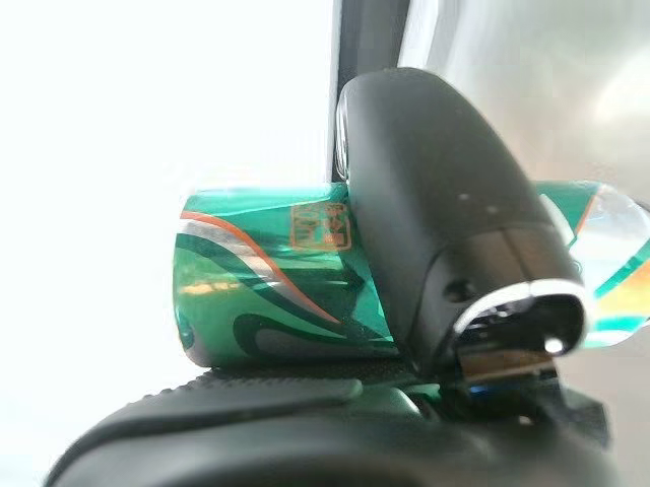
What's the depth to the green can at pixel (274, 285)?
Approximately 3.1 inches

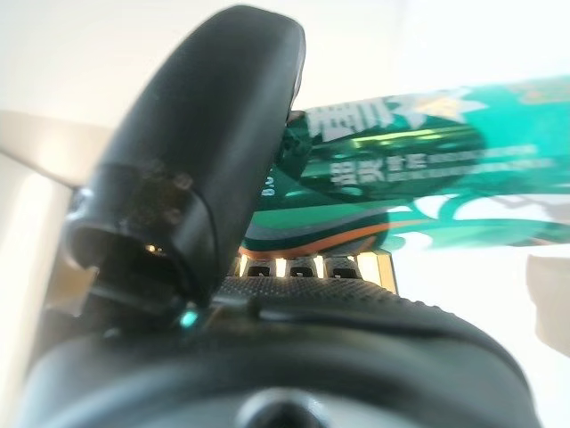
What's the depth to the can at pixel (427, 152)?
Approximately 3.5 inches

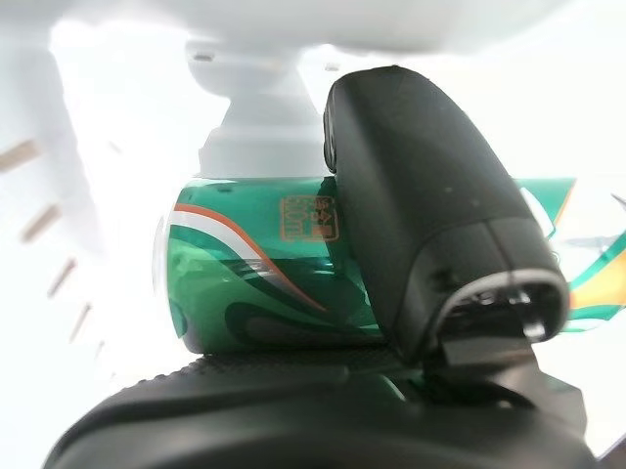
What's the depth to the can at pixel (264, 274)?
Approximately 2.9 inches

